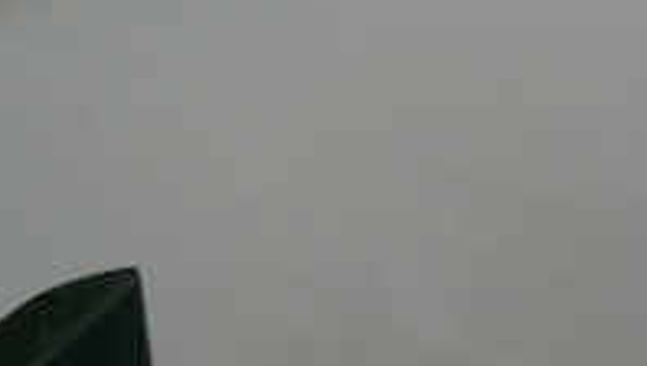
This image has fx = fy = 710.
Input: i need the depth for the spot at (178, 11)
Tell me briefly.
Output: The camera is 0.373 meters from the spot at (178, 11).
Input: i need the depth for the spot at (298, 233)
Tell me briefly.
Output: The camera is 0.261 meters from the spot at (298, 233).
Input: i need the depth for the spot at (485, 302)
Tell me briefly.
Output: The camera is 0.223 meters from the spot at (485, 302).
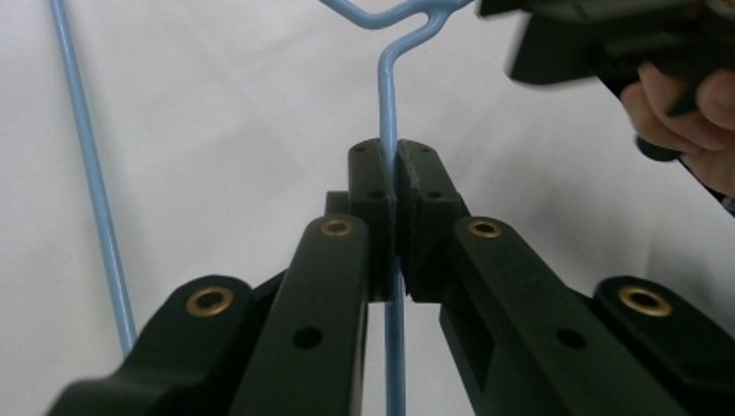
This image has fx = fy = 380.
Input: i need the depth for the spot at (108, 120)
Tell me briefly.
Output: The camera is 0.142 meters from the spot at (108, 120).
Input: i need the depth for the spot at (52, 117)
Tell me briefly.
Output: The camera is 0.133 meters from the spot at (52, 117).
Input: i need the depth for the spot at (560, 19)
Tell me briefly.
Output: The camera is 0.091 meters from the spot at (560, 19).
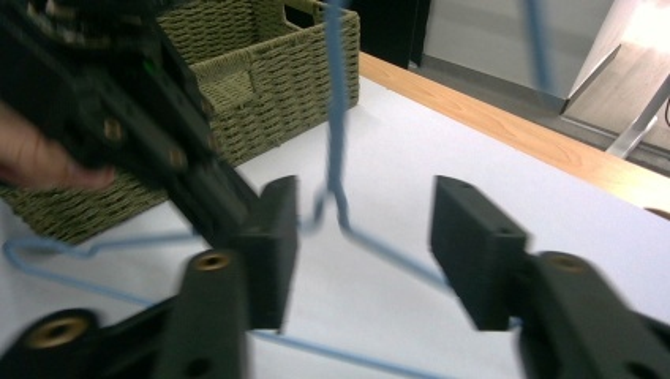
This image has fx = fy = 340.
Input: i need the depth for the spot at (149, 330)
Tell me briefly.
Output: The camera is 0.062 meters from the spot at (149, 330).
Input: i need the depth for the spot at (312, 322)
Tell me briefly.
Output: The camera is 0.260 meters from the spot at (312, 322).
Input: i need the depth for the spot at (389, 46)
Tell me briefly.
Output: The camera is 1.554 meters from the spot at (389, 46).
